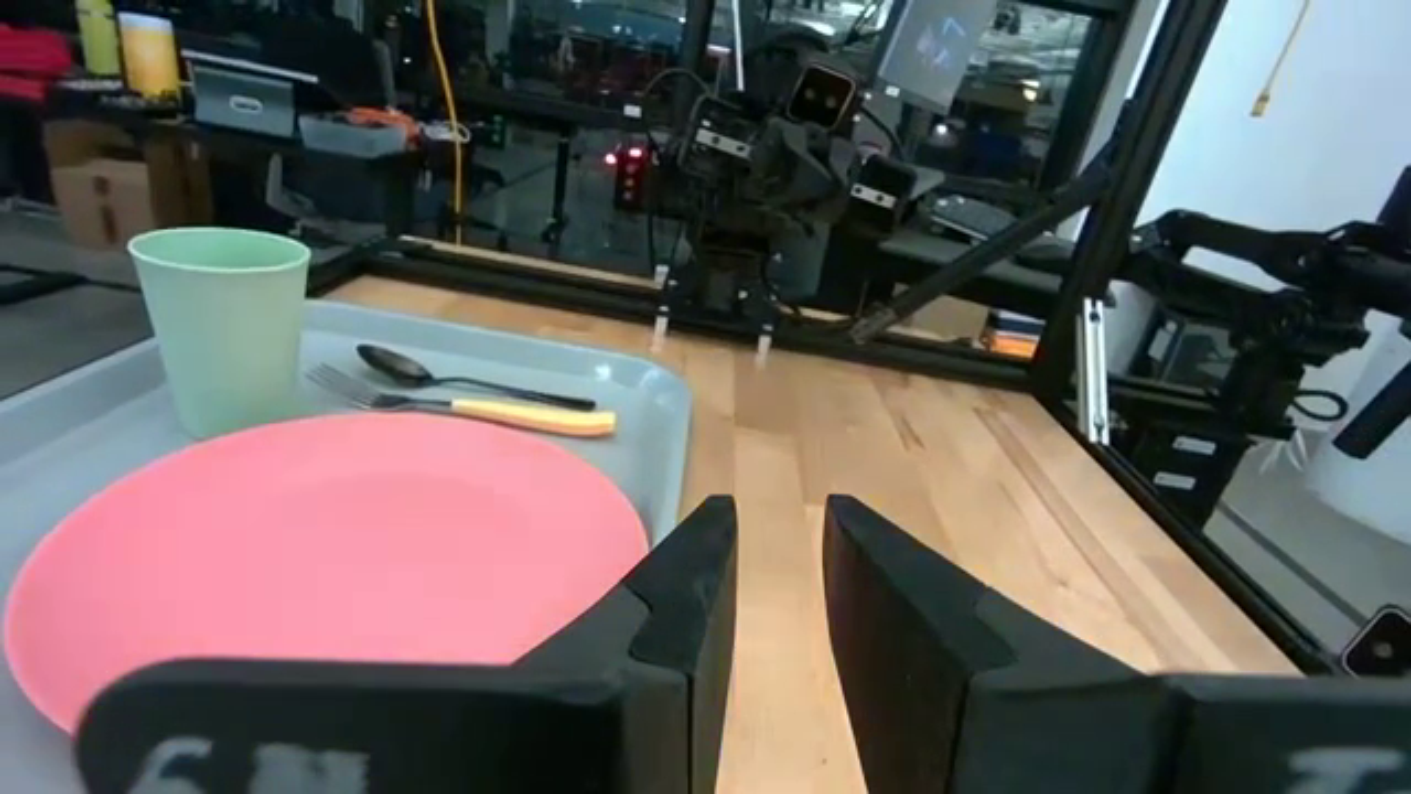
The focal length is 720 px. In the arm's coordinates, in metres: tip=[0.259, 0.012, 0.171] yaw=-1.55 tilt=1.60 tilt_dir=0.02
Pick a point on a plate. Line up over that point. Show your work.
Plate: pixel (331, 550)
Spot straight below the gripper: below the image
Error right in the image ≈ -0.164 m
Error up in the image ≈ 0.199 m
Image right, in the arm's axes = (cos(yaw), sin(yaw)) = (cos(-1.55), sin(-1.55)) = (0.021, -1.000)
Image up, in the arm's axes = (-sin(yaw), cos(yaw)) = (1.000, 0.021)
Move = error right × image right + error up × image up = -0.164 × (0.021, -1.000) + 0.199 × (1.000, 0.021) = (0.196, 0.168) m
Target = tip + move = (0.259, 0.012) + (0.196, 0.168) = (0.455, 0.180) m
Length of the move = √(0.196² + 0.168²) = 0.258 m
Lined up to begin with (within 0.02 m)? 0.258 ≥ 0.02, so no
